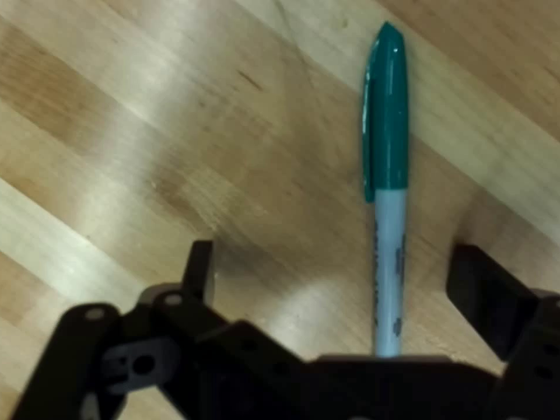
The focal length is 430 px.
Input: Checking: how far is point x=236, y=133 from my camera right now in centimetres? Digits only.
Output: 16.1
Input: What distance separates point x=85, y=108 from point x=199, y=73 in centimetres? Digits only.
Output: 4.7
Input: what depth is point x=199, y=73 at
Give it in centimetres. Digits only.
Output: 15.7
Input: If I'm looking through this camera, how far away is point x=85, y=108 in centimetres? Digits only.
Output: 16.2
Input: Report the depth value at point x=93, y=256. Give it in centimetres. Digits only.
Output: 17.4
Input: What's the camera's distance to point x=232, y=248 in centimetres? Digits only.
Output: 17.1
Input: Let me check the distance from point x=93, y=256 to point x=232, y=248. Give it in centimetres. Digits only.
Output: 5.9
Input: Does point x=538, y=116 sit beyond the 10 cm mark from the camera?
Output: yes
